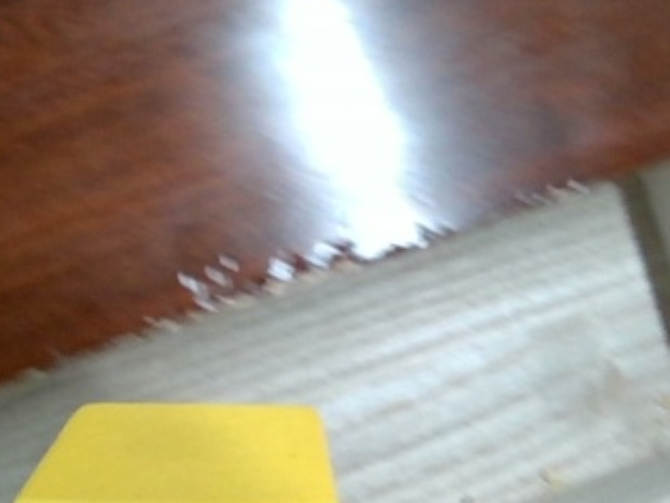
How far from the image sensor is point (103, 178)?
178 mm

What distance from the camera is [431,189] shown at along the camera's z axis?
0.626 feet

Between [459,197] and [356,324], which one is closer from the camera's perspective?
[459,197]

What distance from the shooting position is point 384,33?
0.192 m

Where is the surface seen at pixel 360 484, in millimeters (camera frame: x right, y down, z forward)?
(8, 76, 267)

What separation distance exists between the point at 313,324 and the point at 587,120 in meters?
0.109

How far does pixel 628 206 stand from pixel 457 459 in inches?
4.06

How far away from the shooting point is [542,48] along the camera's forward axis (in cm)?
19.9

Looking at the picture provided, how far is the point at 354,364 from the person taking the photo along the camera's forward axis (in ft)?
0.889

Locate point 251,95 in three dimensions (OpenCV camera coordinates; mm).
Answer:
(-19, -34, 185)

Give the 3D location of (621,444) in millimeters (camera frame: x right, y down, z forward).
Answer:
(96, 65, 284)

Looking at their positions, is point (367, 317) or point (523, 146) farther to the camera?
point (367, 317)

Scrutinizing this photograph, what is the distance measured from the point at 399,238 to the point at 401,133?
0.024m

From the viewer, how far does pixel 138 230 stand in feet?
0.584

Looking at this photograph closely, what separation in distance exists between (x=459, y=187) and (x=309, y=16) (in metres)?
0.051

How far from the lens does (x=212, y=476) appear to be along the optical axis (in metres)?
0.127

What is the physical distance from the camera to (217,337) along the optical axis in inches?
10.38

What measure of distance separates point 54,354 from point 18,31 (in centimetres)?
7.0

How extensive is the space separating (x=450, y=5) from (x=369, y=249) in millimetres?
59

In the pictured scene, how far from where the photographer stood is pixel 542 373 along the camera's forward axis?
0.282 m

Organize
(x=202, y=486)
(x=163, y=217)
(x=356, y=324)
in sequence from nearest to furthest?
(x=202, y=486) → (x=163, y=217) → (x=356, y=324)

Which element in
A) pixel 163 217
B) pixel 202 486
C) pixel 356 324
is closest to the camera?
pixel 202 486

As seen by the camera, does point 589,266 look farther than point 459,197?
Yes
